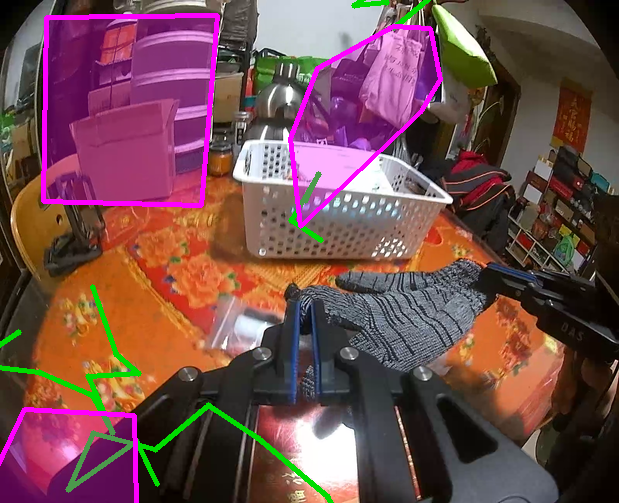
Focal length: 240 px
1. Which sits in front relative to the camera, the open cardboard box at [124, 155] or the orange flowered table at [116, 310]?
orange flowered table
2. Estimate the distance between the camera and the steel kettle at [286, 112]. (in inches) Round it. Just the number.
17
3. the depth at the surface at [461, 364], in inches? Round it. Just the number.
8
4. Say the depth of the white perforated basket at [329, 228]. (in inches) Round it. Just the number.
11
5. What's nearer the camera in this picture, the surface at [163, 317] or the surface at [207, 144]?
surface at [163, 317]
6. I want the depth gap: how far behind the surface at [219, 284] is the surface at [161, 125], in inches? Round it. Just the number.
2
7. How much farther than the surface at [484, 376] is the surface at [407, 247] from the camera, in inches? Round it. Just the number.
5
